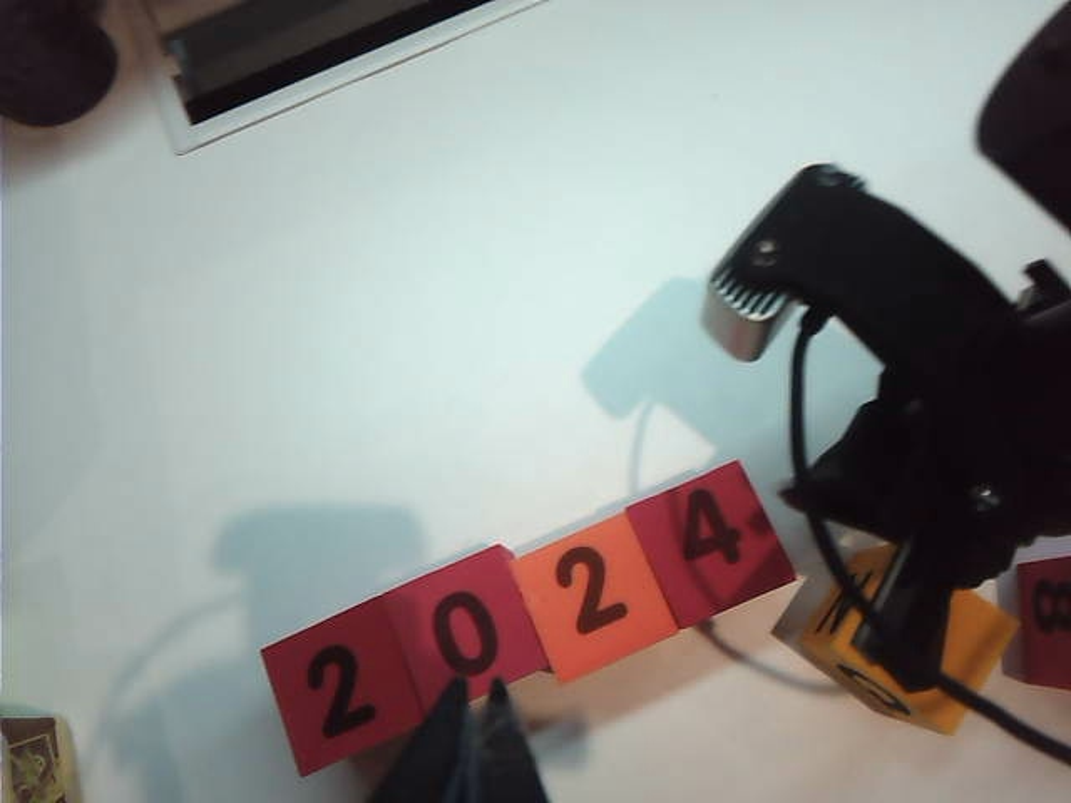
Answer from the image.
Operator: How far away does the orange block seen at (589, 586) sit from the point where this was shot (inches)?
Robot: 11.6
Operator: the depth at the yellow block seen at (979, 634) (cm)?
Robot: 28.2
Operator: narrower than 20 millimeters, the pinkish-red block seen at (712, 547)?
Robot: Nope
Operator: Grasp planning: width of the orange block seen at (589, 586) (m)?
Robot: 0.049
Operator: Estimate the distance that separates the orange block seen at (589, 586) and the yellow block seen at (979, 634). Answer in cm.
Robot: 14.4
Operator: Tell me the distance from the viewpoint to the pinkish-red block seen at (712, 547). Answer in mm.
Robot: 297
